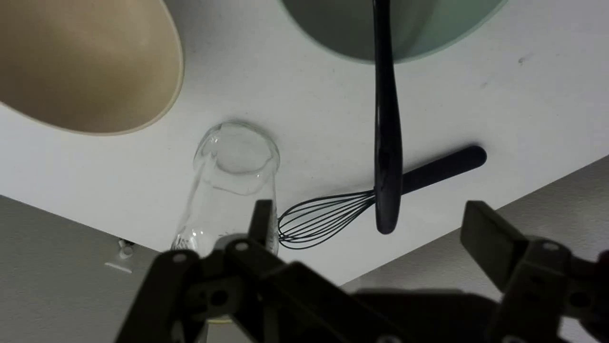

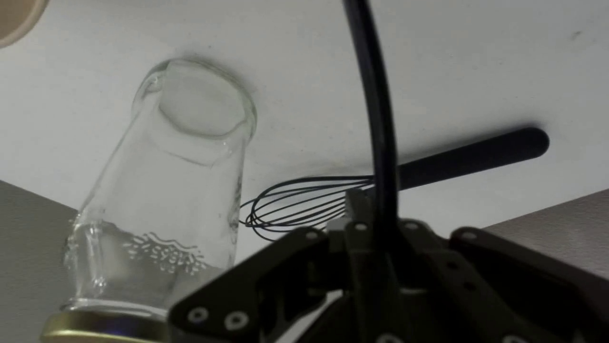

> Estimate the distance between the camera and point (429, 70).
23.6 cm
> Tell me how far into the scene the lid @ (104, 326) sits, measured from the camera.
14.0 cm
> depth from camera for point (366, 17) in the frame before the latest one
23.5 cm
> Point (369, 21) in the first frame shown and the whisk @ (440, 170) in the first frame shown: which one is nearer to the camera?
Point (369, 21) in the first frame shown
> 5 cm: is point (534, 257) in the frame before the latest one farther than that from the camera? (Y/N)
Y
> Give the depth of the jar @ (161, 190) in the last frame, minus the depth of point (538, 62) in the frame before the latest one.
-13.2 cm
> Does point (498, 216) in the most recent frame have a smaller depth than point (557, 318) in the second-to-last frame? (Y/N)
N
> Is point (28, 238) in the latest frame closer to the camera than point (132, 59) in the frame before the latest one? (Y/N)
N
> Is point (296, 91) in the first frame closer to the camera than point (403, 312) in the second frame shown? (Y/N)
N
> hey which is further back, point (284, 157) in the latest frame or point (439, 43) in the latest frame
Point (284, 157) in the latest frame
